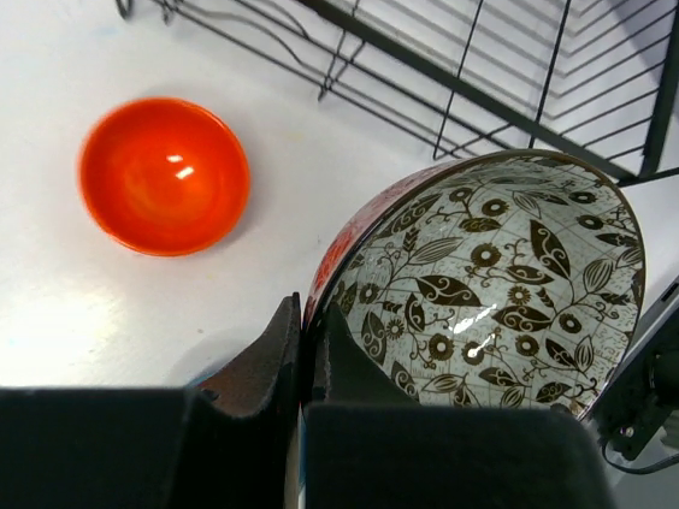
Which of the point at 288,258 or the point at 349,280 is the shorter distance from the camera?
The point at 349,280.

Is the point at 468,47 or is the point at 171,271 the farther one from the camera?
The point at 468,47.

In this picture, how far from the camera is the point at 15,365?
328mm.

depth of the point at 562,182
140mm.

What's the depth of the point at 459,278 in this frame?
186mm.

